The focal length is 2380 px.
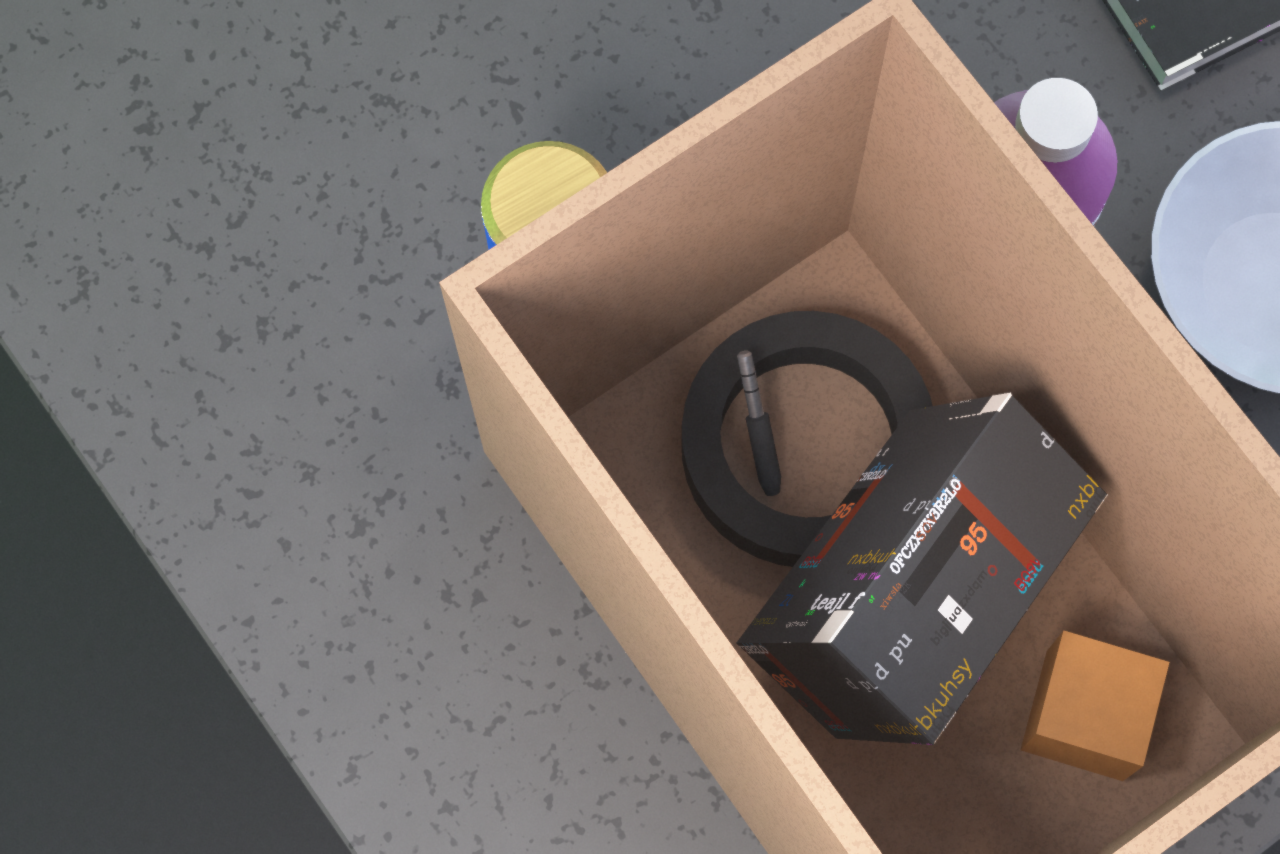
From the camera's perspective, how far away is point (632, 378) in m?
1.05

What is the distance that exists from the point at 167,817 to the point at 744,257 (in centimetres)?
82.8

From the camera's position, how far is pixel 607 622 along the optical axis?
101.4cm

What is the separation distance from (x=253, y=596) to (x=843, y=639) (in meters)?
0.28

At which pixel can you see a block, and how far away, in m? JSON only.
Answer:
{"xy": [1095, 706], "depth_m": 0.964}

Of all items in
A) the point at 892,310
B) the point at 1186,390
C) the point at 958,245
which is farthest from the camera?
the point at 892,310

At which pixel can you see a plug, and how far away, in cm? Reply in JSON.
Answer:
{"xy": [759, 429], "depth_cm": 101.7}

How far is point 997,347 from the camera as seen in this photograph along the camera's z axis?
98.2 cm

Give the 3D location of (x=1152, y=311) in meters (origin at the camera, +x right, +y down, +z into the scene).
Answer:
(0.178, -0.040, 0.829)

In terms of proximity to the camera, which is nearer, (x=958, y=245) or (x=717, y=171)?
(x=717, y=171)

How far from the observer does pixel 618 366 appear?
1028 millimetres

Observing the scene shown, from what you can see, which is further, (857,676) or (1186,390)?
(857,676)

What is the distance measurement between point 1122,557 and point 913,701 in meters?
0.15

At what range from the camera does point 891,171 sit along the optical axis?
0.97 meters

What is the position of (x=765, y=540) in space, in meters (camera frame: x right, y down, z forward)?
(0.053, 0.048, 1.006)

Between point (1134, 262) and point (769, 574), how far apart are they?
0.22 metres

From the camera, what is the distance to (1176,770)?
100.1 cm

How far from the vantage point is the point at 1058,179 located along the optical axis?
0.94 metres

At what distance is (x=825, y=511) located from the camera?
3.392 ft
